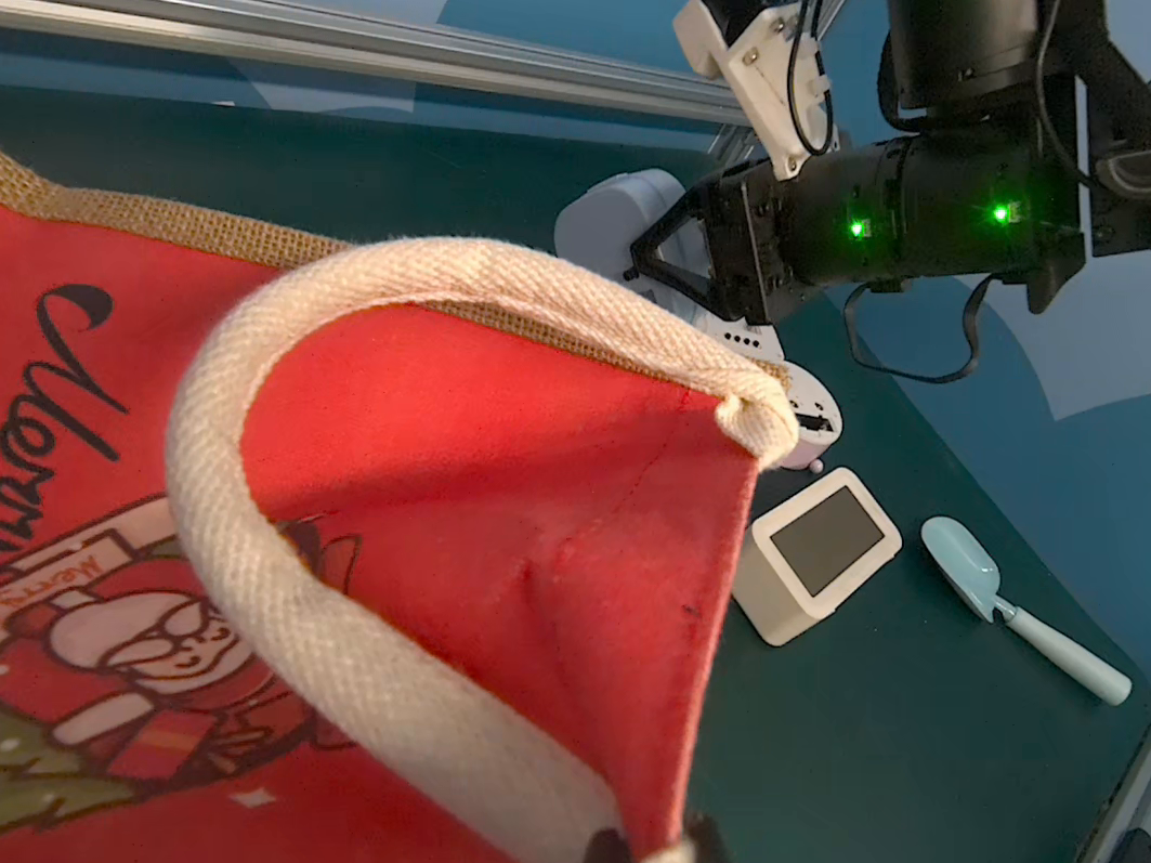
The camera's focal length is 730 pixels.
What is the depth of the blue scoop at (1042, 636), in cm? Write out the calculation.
Physical size: about 21.0 cm
Opposite edges: (921, 525), (1116, 704)
Size in the image = sqrt((1116 - 921)^2 + (704 - 525)^2) = 265 px
Distance from the camera = focal length * physical size / size in the image = 730 * 21.0 / 265 = 57.8 cm
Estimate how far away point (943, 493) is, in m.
0.679
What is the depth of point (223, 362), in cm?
14.0
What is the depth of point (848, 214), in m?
0.302
